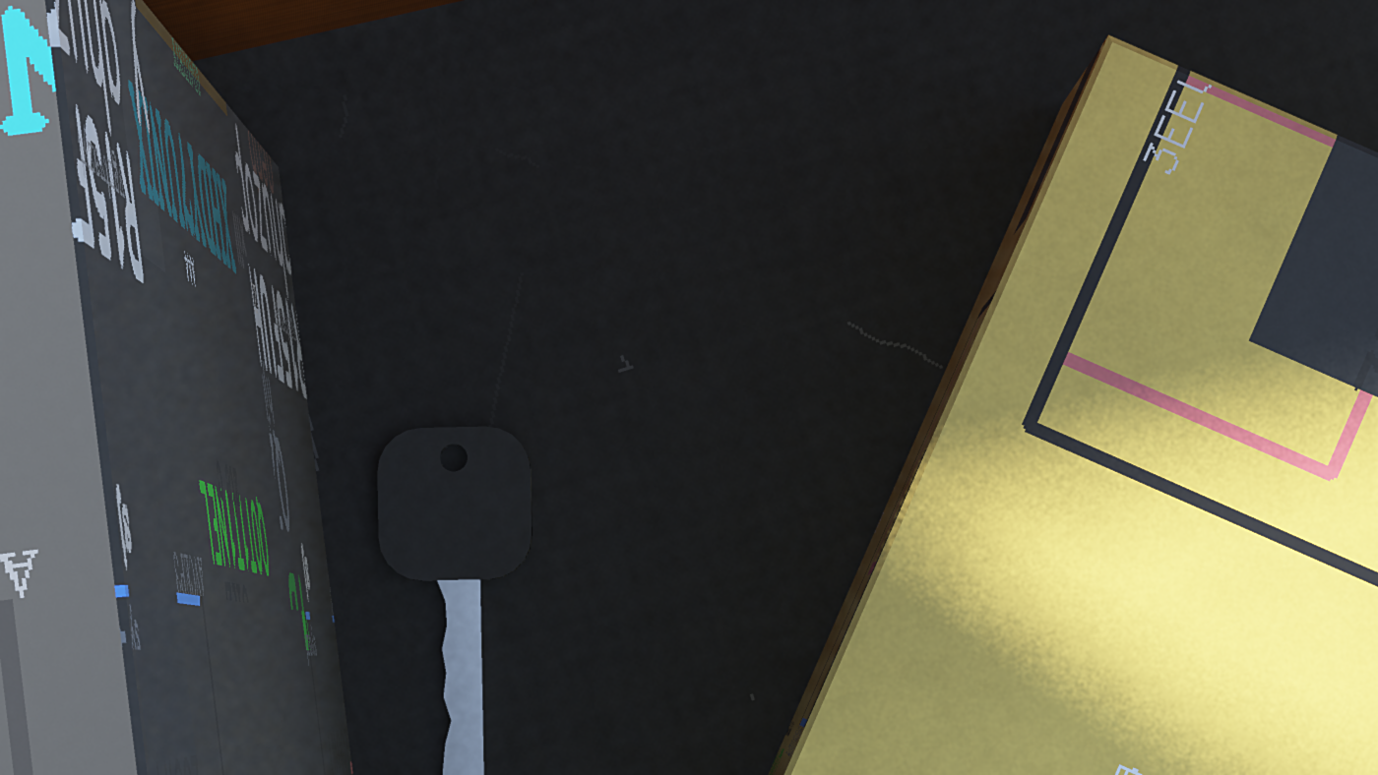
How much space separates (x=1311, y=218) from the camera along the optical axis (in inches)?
20.49

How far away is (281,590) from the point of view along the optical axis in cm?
51.1

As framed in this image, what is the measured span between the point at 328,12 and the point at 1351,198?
0.15 meters

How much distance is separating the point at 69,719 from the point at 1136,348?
0.20 meters

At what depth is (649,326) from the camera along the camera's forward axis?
0.59 m

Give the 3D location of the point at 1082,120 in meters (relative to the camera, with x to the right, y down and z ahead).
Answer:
(0.051, -0.034, 0.521)

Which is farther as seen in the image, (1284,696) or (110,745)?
(1284,696)

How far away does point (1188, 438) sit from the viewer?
0.52 m

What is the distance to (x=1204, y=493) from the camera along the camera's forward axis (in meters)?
0.52

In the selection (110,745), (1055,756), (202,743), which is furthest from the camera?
(1055,756)

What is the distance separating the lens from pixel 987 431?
0.52 meters

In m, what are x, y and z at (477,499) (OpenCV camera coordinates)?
(-0.030, 0.016, 0.581)

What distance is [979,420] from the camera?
0.52 metres

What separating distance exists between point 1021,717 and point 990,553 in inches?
0.84

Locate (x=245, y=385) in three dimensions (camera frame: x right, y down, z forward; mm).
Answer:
(-55, 0, 498)

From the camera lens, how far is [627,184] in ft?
1.93

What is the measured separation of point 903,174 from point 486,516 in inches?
3.08

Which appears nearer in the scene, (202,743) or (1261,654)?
(202,743)

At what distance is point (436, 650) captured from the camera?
0.58m

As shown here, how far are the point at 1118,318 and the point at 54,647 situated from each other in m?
0.19

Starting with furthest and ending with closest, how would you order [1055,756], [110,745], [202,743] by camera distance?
[1055,756], [202,743], [110,745]

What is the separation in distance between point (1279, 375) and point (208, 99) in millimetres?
141
